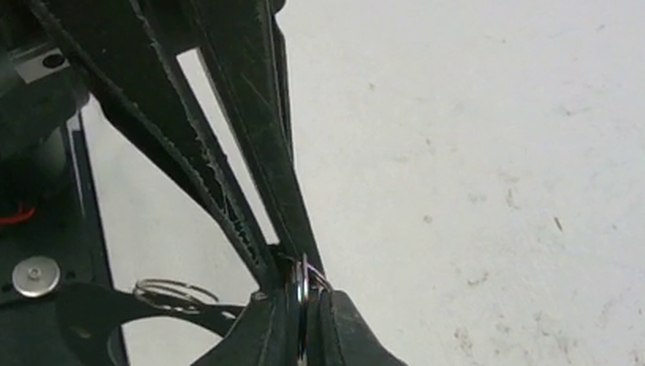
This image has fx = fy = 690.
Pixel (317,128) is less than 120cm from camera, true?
Yes.
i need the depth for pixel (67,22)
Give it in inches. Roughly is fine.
The camera is 5in from pixel (67,22).
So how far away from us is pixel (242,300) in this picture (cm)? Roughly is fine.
Depth: 47cm.
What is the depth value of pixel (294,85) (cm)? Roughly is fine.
The camera is 59cm from pixel (294,85).
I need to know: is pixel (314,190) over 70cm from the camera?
No.
